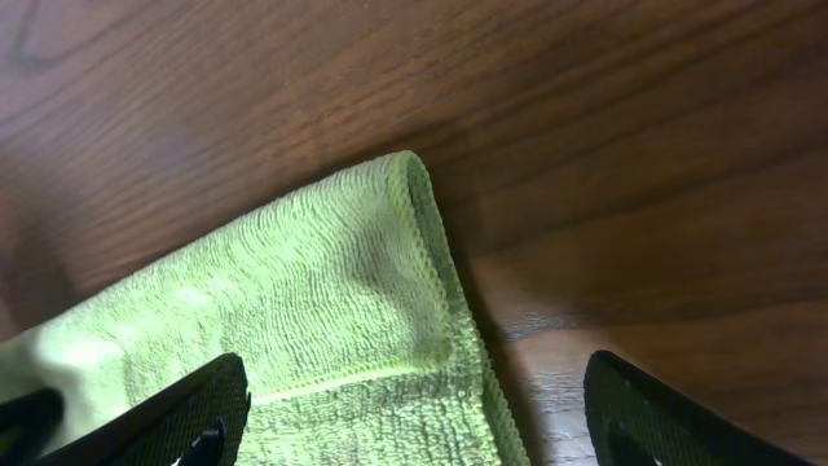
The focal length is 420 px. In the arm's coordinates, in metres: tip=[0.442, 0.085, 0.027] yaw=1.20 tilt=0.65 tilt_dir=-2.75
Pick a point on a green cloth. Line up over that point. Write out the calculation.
Green cloth: pixel (315, 289)
Where the gripper would land: (449, 360)
Error right in the image ≈ -0.046 m
Error up in the image ≈ 0.018 m
Image right, in the arm's axes = (cos(yaw), sin(yaw)) = (cos(1.20), sin(1.20)) = (0.362, 0.932)
Image up, in the arm's axes = (-sin(yaw), cos(yaw)) = (-0.932, 0.362)
Move = error right × image right + error up × image up = -0.046 × (0.362, 0.932) + 0.018 × (-0.932, 0.362) = (-0.033, -0.036) m
New position = tip + move = (0.442, 0.085) + (-0.033, -0.036) = (0.409, 0.049) m
Distance to move = √((-0.033)² + (-0.036)²) = 0.049 m
Already lined up (within 0.02 m)? 0.049 ≥ 0.02, so no
